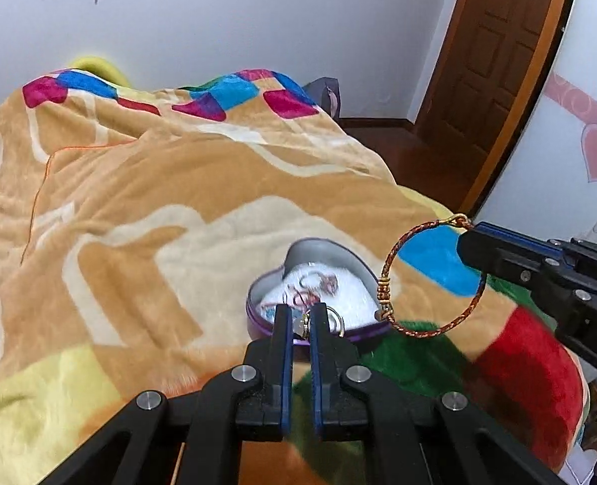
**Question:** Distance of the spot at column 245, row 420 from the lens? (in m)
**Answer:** Roughly 0.068 m.

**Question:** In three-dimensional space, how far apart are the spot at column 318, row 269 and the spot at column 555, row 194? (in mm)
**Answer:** It's about 1105 mm.

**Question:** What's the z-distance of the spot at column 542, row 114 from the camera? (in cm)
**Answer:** The spot at column 542, row 114 sits about 79.2 cm away.

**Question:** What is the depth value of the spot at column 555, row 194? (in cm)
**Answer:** Estimated at 83.0 cm.

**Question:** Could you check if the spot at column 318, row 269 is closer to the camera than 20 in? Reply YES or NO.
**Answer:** YES

